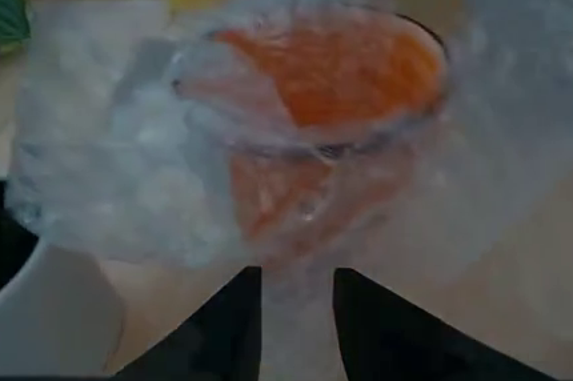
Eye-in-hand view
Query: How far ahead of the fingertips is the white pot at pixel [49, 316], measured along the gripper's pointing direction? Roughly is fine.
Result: ~3 centimeters
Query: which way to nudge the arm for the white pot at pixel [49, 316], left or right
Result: Left
